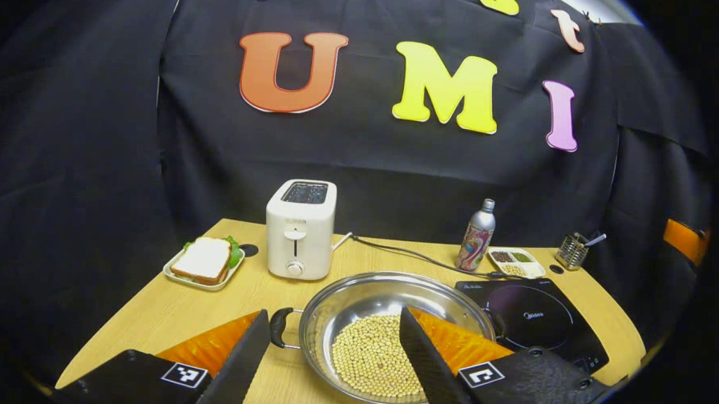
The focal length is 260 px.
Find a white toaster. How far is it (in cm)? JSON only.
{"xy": [300, 228], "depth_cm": 41.7}
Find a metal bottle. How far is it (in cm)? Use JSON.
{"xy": [477, 236], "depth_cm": 49.0}
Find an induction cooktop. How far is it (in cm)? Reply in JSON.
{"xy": [535, 317], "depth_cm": 30.0}
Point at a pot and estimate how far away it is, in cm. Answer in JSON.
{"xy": [390, 333], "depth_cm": 33.6}
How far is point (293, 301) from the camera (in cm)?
40.5
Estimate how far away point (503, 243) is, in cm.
77.1
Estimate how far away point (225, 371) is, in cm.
7.2
